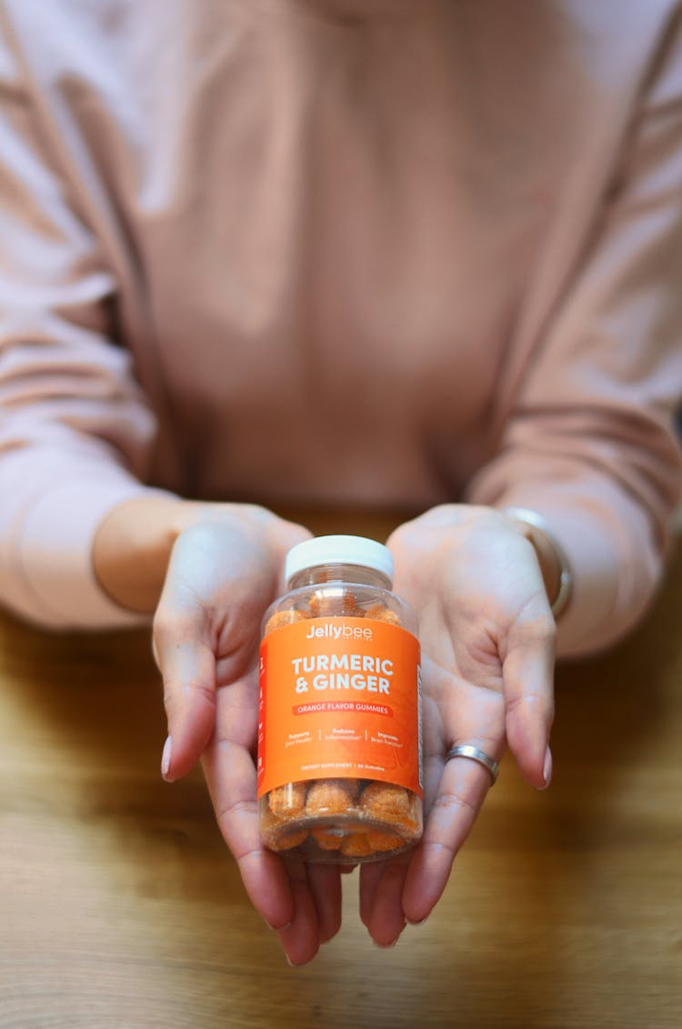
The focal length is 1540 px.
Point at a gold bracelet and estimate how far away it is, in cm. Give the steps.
Position in the image: (557, 551)
Opposite edges: (526, 507), (566, 605)
Apparent span = sqrt((566 - 526)^2 + (605 - 507)^2) = 106 px
Physical span: about 5.0 cm
Distance = focal length * physical span / apparent span = 1540 * 5.0 / 106 = 72.6 cm
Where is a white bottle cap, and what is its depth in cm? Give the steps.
Position in the image: (338, 554)
Opposite edges: (286, 555), (392, 554)
Apparent span = sqrt((392 - 286)^2 + (555 - 554)^2) = 106 px
Physical span: about 4.3 cm
Distance = focal length * physical span / apparent span = 1540 * 4.3 / 106 = 62.5 cm
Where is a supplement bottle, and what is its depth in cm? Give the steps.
Position in the image: (338, 709)
Opposite edges: (338, 536), (338, 860)
Apparent span = 860 - 536 = 324 px
Physical span: about 12.3 cm
Distance = focal length * physical span / apparent span = 1540 * 12.3 / 324 = 58.5 cm
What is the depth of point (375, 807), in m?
0.573
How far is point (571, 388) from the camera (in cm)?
81.9
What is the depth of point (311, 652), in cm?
58.7
